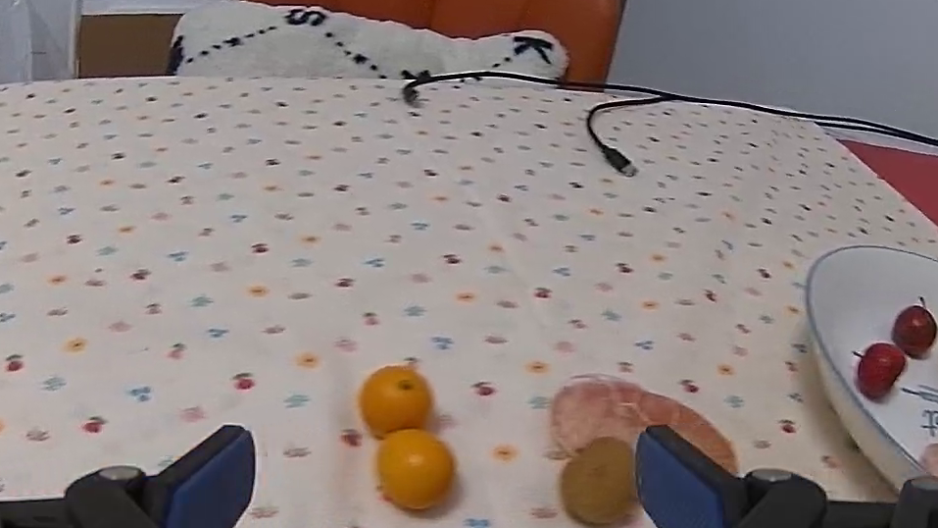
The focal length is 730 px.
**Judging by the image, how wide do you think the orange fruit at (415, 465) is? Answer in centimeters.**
Around 2.3 centimeters across.

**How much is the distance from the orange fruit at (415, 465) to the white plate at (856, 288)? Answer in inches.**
I get 9.9 inches.

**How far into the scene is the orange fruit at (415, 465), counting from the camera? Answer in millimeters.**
The camera is 213 millimeters from the orange fruit at (415, 465).

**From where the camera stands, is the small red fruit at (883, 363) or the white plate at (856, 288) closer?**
I'd say the small red fruit.

